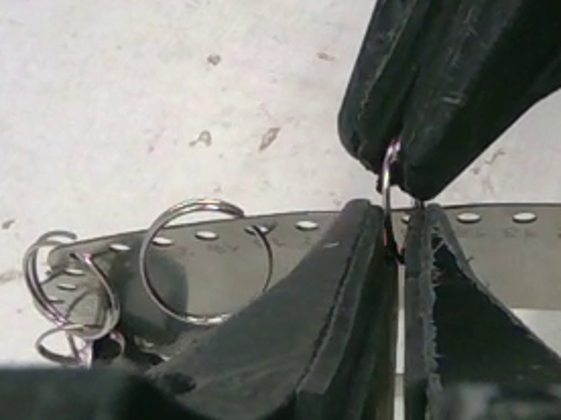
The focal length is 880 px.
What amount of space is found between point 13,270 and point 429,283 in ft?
0.762

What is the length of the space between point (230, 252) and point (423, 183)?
0.047 metres

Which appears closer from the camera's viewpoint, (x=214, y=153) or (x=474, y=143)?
(x=474, y=143)

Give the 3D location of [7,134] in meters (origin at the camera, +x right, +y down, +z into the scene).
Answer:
(-0.098, -0.028, 0.340)

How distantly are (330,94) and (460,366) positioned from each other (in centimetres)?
25.7

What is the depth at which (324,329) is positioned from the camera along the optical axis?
91mm

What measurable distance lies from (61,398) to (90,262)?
0.150 metres

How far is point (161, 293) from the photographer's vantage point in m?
0.175

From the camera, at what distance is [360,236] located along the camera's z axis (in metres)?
0.122

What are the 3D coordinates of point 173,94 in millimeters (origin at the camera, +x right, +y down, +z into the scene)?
(-39, -44, 339)

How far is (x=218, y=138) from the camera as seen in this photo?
0.326 m

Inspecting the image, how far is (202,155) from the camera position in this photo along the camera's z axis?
323 millimetres

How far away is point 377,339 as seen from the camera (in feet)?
0.320

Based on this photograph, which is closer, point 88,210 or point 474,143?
point 474,143

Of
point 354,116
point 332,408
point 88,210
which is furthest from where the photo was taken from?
point 88,210

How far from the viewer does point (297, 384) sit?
75 mm

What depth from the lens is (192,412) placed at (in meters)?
0.043

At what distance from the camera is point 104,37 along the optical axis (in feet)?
1.178

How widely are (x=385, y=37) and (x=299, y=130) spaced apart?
0.190m

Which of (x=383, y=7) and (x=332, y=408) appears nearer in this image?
(x=332, y=408)

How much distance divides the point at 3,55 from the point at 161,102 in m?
0.070

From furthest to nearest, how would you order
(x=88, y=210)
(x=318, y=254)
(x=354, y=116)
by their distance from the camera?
(x=88, y=210) → (x=354, y=116) → (x=318, y=254)

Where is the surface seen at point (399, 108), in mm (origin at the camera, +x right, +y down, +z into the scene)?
(19, -16, 136)
